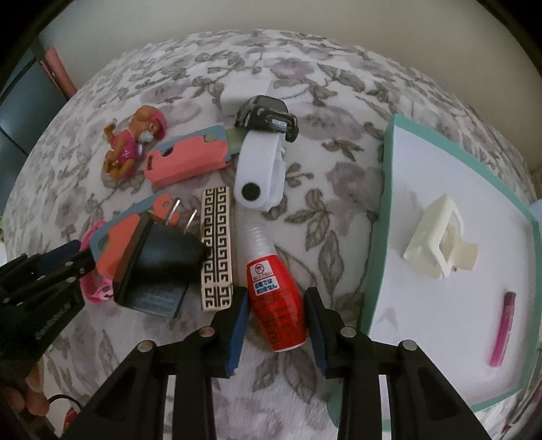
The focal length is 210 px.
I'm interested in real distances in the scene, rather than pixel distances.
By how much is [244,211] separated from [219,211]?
0.017 meters

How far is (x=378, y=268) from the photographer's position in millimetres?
108

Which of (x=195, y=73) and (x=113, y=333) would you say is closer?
(x=113, y=333)

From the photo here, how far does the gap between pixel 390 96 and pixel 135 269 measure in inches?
11.69

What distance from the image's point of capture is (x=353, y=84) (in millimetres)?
189

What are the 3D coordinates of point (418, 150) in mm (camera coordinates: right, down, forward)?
(139, -86, 154)

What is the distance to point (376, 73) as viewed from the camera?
206mm

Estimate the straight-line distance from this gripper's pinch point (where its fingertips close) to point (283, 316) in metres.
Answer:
0.026

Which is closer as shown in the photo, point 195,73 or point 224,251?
point 224,251

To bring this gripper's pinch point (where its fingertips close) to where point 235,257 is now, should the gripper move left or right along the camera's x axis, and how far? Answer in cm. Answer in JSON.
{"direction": "left", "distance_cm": 2.6}

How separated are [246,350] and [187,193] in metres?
0.123

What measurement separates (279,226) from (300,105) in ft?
0.434

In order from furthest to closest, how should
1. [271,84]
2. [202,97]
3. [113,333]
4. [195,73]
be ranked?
[195,73], [202,97], [271,84], [113,333]

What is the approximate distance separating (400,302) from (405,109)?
21.7cm

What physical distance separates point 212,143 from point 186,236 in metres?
0.079

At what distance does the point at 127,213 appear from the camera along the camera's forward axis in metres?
0.118

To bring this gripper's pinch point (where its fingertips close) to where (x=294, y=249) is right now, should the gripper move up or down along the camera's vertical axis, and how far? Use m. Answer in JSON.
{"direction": "up", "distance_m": 0.030}

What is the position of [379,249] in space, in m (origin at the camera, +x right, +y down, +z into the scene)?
(0.064, 0.006, 0.115)

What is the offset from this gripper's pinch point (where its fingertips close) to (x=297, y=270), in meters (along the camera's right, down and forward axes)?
(0.013, -0.016, 0.003)

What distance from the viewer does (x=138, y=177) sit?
159 millimetres

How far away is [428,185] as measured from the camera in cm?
14.5

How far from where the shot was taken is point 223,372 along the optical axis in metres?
0.062

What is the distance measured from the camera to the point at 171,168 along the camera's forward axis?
0.138 metres

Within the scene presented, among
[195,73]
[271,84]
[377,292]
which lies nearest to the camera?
[377,292]

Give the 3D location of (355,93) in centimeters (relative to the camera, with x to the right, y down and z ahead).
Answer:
(9.3, -16.7, 18.4)

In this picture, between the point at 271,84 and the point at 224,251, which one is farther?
the point at 271,84

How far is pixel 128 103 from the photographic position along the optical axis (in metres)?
0.197
